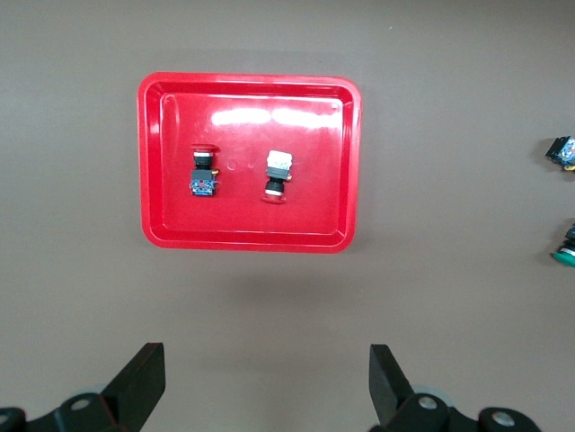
forward gripper travel left to the red tray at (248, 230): 408 mm
EE-frame vertical error the red tray: up 9 mm
the red tray horizontal side vs hand: left
